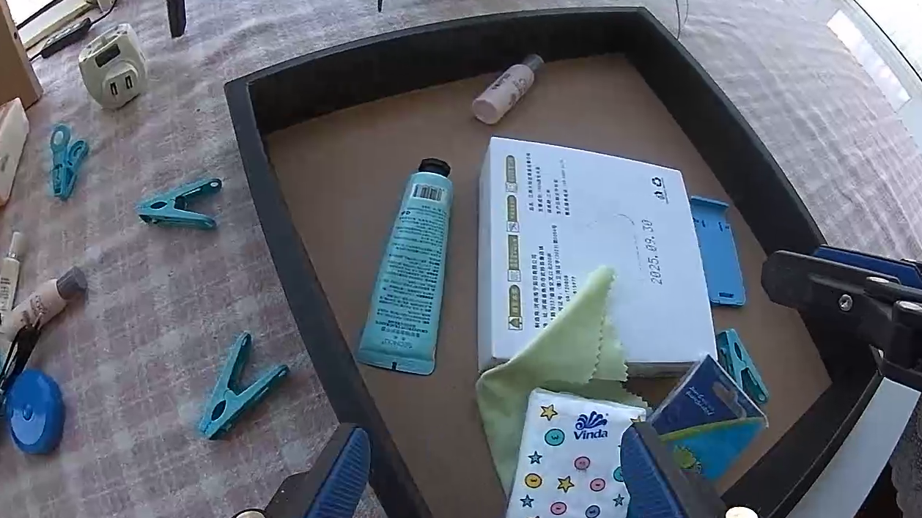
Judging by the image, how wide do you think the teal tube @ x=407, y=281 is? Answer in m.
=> approximately 0.031 m
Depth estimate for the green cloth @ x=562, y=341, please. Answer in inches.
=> approximately 7.4 in
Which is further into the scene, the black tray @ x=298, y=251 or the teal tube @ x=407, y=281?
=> the teal tube
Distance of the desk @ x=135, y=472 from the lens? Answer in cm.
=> approximately 16.0 cm
